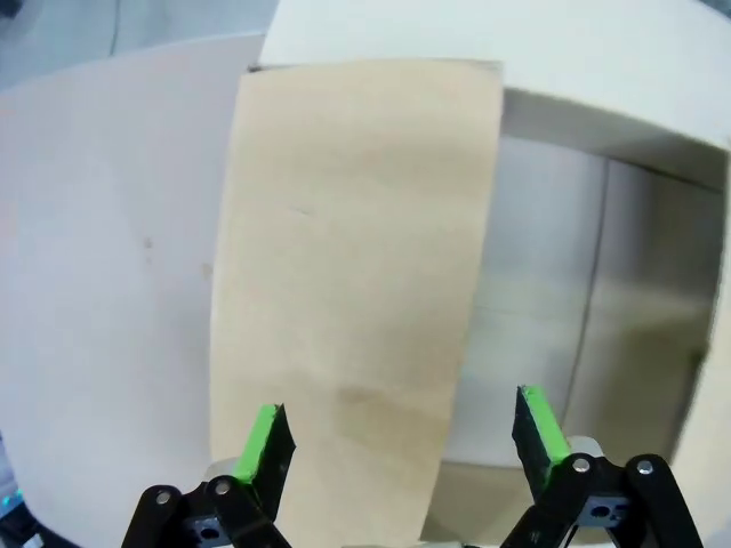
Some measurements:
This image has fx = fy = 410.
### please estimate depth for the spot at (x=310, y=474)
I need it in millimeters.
176 millimeters

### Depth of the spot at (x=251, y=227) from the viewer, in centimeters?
18.1 centimeters

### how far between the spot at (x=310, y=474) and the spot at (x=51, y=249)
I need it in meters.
0.335 meters

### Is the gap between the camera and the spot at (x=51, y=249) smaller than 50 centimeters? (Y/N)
Y

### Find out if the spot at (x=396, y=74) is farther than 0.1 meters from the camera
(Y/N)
Y

